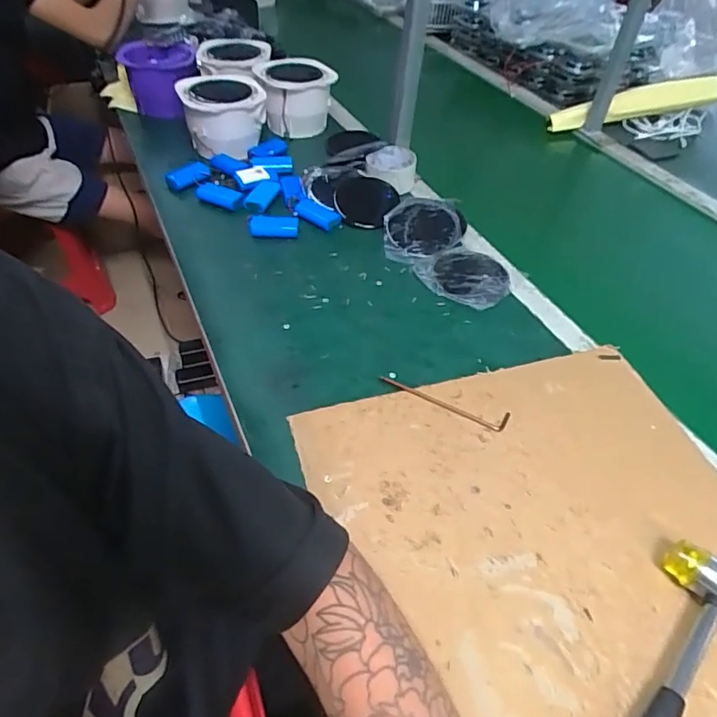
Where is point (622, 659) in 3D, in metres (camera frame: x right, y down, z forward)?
(0.201, 0.230, 0.389)

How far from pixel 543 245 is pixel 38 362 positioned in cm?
115.2

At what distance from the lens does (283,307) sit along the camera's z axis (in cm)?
65.1

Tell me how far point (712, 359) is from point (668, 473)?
61.3 centimetres

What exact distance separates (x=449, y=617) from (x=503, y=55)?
1.287 m

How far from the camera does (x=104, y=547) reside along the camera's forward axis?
253 mm

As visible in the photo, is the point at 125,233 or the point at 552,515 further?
the point at 125,233

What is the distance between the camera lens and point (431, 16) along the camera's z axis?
148.3 cm

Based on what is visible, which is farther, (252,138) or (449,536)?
(252,138)

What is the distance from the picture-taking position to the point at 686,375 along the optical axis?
1.023 m

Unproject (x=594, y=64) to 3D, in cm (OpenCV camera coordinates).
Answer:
(51.9, -64.6, 112.0)

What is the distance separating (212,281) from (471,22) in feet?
3.707

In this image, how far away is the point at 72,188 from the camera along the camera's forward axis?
4.627 ft

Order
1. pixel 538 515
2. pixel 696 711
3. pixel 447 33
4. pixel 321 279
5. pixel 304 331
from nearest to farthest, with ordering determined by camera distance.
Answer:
pixel 696 711 → pixel 538 515 → pixel 304 331 → pixel 321 279 → pixel 447 33

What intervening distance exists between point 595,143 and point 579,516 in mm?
882

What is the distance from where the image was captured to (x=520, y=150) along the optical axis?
116.6 cm

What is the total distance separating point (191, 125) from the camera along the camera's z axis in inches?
33.63

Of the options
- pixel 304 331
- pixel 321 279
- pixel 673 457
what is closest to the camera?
pixel 673 457

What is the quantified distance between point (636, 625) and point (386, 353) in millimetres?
345

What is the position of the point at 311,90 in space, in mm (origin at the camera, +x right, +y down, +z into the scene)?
(-86, -487, 928)

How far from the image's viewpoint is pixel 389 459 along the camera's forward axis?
0.496m

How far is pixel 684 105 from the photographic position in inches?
43.49

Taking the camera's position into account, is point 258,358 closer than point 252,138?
Yes
